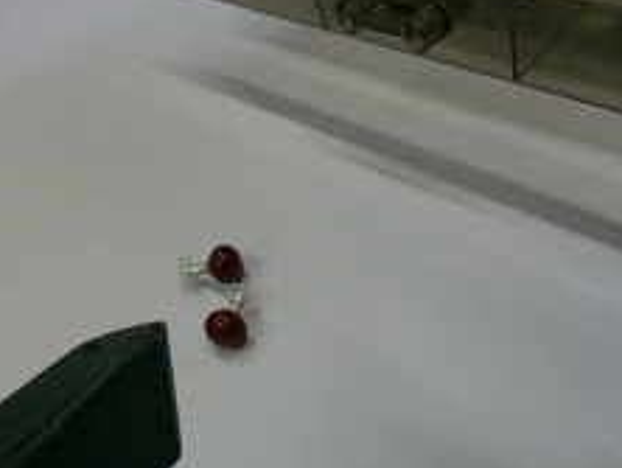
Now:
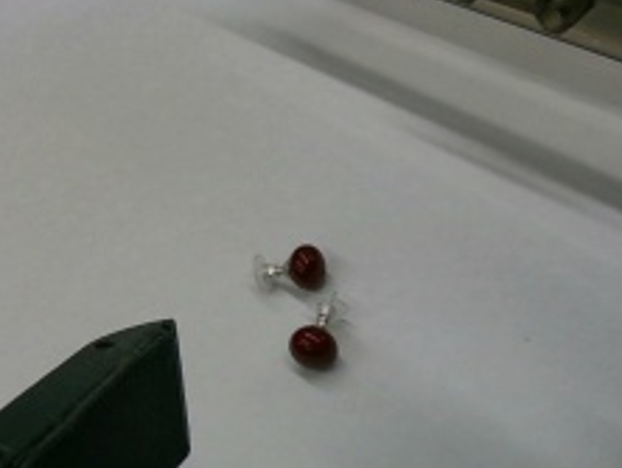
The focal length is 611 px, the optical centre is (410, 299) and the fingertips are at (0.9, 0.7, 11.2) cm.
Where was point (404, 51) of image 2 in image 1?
[325, 84]
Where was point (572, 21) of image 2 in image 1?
[433, 41]
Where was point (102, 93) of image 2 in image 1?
[61, 135]
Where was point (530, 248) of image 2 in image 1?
[422, 238]
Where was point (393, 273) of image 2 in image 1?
[301, 266]
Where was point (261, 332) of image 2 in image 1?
[186, 321]
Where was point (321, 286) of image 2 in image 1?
[238, 280]
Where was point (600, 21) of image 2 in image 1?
[463, 41]
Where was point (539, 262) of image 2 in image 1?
[429, 249]
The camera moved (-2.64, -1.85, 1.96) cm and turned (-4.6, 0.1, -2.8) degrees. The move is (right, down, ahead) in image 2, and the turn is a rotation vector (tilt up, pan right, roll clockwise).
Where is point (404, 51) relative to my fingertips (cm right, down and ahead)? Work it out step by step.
In image 1: (325, 84)
Lens distortion: small
Without the rotation = (325, 84) rotated by (4.6, -0.1, 2.8) degrees = (333, 23)
Shift in x = 333 - 404 = -71 px
Pixels from centre = 333 - 410 = -77 px
Depth = (focal length * move right - pixels from centre * move ahead) / shift = (611 * (-2.64) - (-77) * 1.96) / (-71) = (-1613.04 - (-150.92)) / (-71) = -1462.12 / (-71) = 20.6 cm
Right of the camera = (x - centre x) * depth / focal length = (404 - 410) * 20.6 / 611 = -0.2 cm
Down from the camera = (y - centre y) * depth / focal length = (51 - 299) * 20.6 / 611 = -8.4 cm
Offset = (right, down, depth) - fingertips = (-0.2, -8.4, 20.6) - (0.9, 0.7, 11.2) = (-1.1, -9.1, 9.4) cm
If I closed now, would that point be between the fingertips? no
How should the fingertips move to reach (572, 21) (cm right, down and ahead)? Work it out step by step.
In image 1: (433, 41)
Lens distortion: small
Without the rotation = (433, 41) rotated by (4.6, -0.1, 2.8) degrees = (447, -17)
Shift in x = 447 - 572 = -125 px
Pixels from centre = 447 - 410 = 37 px
Depth = (focal length * move right - pixels from centre * move ahead) / shift = (611 * (-2.64) - 37 * 1.96) / (-125) = (-1613.04 - 72.52) / (-125) = -1685.56 / (-125) = 13.5 cm
Right of the camera = (x - centre x) * depth / focal length = (572 - 410) * 13.5 / 611 = 3.6 cm
Down from the camera = (y - centre y) * depth / focal length = (21 - 299) * 13.5 / 611 = -6.1 cm
Offset = (right, down, depth) - fingertips = (3.6, -6.1, 13.5) - (0.9, 0.7, 11.2) = (2.7, -6.8, 2.3) cm
If I closed now, would that point be between the fingertips? no
